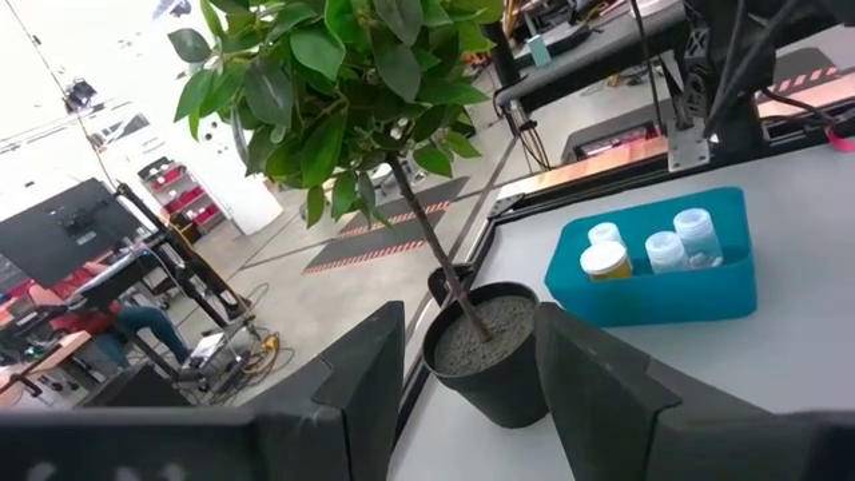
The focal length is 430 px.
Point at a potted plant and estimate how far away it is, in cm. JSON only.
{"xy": [334, 74], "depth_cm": 19.6}
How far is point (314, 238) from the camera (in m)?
4.622
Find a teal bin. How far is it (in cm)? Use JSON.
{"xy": [711, 294], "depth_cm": 37.4}
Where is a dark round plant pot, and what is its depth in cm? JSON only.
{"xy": [500, 388], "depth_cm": 36.6}
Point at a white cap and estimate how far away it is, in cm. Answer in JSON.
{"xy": [604, 255], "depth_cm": 43.7}
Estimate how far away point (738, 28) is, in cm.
45.8
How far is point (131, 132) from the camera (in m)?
4.245
